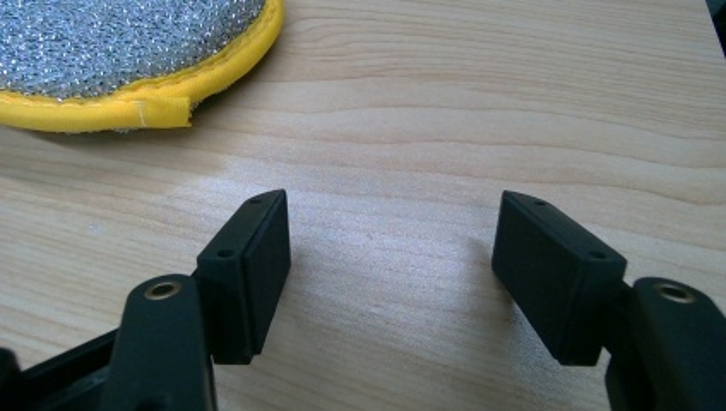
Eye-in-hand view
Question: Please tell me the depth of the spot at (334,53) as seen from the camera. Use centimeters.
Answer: The camera is 15.0 cm from the spot at (334,53).

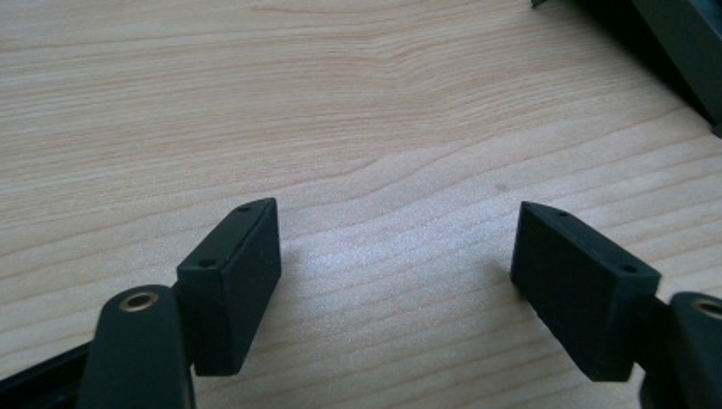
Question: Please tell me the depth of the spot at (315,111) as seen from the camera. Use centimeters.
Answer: The camera is 13.8 cm from the spot at (315,111).

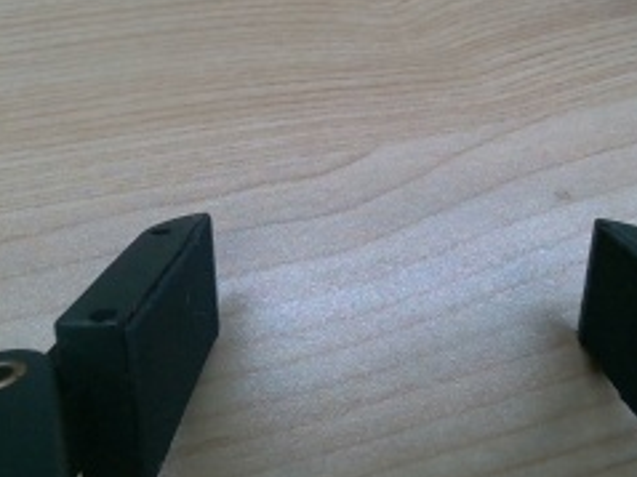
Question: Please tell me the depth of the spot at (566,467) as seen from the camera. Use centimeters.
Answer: The camera is 9.6 cm from the spot at (566,467).

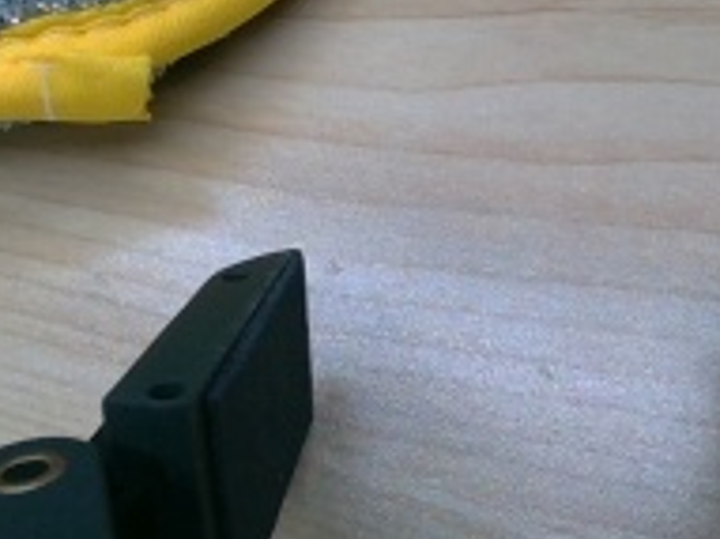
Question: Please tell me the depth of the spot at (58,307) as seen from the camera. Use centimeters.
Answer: The camera is 12.1 cm from the spot at (58,307).

